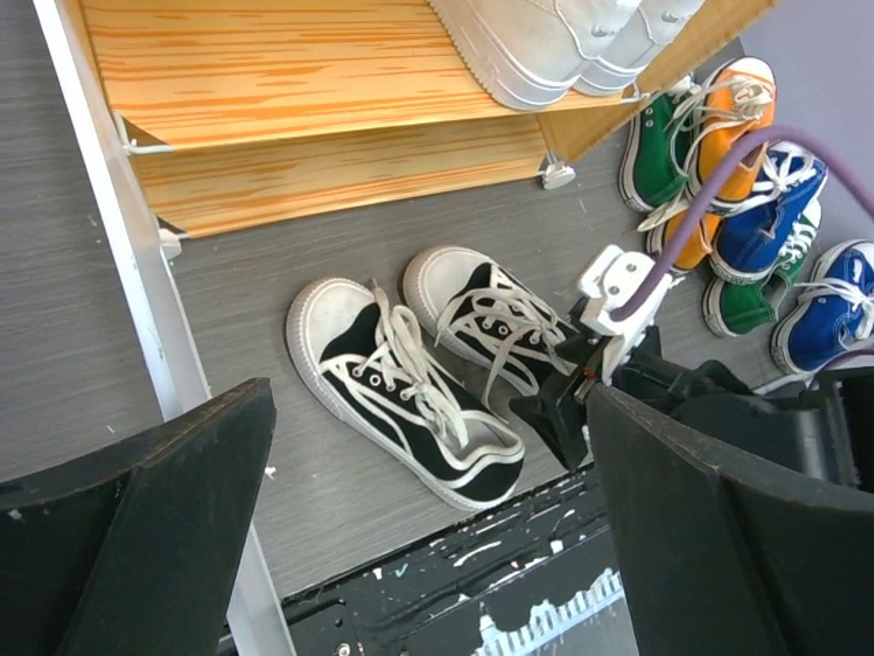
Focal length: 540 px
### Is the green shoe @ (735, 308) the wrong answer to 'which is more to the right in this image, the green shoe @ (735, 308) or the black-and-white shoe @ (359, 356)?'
no

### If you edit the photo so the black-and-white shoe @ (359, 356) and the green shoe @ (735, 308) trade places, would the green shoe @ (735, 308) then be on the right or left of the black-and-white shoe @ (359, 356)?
left

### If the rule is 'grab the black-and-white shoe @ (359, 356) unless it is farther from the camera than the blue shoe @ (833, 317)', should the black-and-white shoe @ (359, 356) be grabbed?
yes

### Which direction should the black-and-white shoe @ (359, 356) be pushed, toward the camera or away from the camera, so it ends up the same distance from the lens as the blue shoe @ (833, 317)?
away from the camera

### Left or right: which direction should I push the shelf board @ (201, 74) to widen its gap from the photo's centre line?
left

